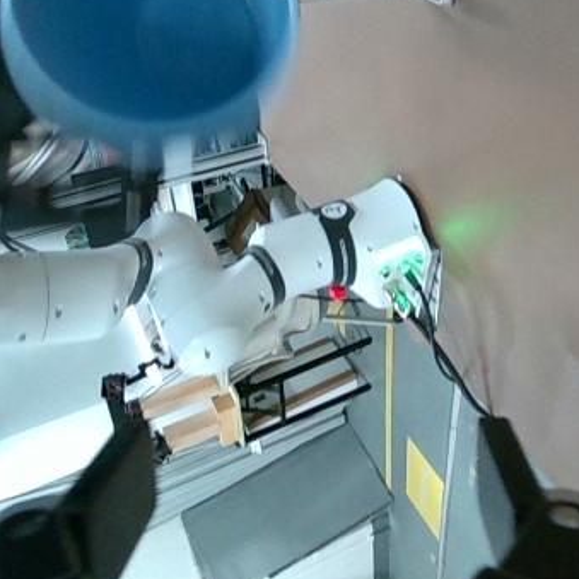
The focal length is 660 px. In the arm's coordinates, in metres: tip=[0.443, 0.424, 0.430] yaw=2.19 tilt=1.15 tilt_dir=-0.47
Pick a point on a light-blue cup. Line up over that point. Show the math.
Light-blue cup: pixel (151, 19)
Spot straight below the gripper: right of the image
Offset right in the image ≈ -0.161 m
Offset up in the image ≈ 0.062 m
Image right, in the arm's axes = (cos(yaw), sin(yaw)) = (cos(2.19), sin(2.19)) = (-0.580, 0.814)
Image up, in the arm's axes = (-sin(yaw), cos(yaw)) = (-0.814, -0.580)
Move = offset right · image right + offset up · image up = -0.161 · (-0.580, 0.814) + 0.062 · (-0.814, -0.580) = (0.043, -0.167) m
Goal = tip + move = (0.443, 0.424) + (0.043, -0.167) = (0.486, 0.257) m
Distance to move = √(0.043² + (-0.167)²) = 0.172 m
Lined up before moving (within 0.02 m)? 0.172 ≥ 0.02, so no
